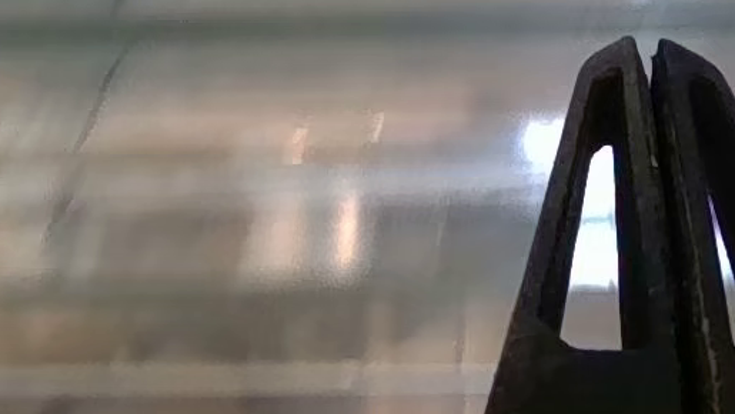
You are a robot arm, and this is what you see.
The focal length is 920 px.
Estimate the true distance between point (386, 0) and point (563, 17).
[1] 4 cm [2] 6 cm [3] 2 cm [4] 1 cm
[2] 6 cm
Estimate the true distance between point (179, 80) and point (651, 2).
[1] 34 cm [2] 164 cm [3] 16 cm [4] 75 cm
[3] 16 cm
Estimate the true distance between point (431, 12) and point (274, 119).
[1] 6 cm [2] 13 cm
[1] 6 cm
